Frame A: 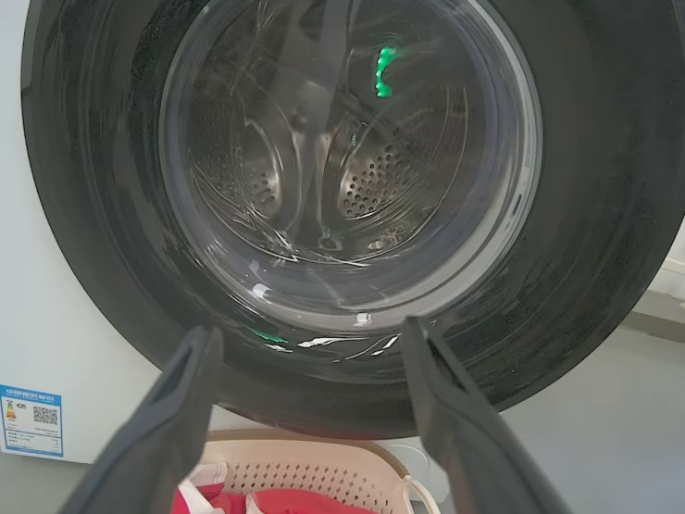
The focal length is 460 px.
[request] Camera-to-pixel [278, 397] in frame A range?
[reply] 39.2 cm.
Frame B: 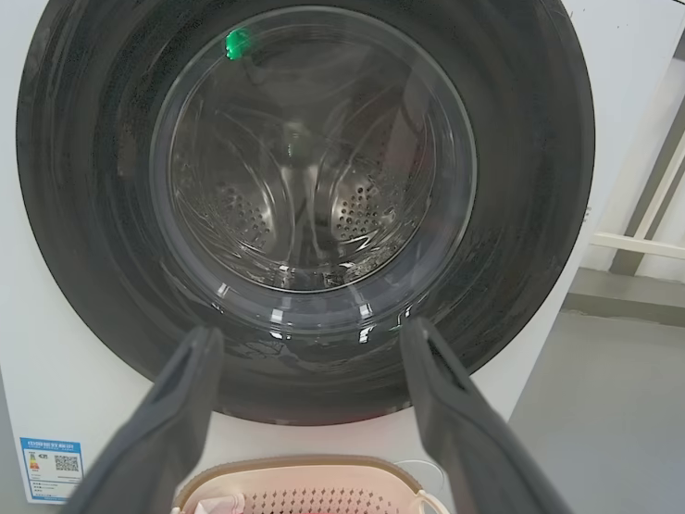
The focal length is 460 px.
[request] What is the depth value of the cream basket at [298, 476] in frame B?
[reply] 50.8 cm.
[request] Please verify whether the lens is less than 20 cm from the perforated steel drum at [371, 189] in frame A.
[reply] No.
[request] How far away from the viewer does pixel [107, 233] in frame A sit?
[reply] 34.5 cm.
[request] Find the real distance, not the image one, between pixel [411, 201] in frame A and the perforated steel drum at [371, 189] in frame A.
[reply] 3.8 cm.
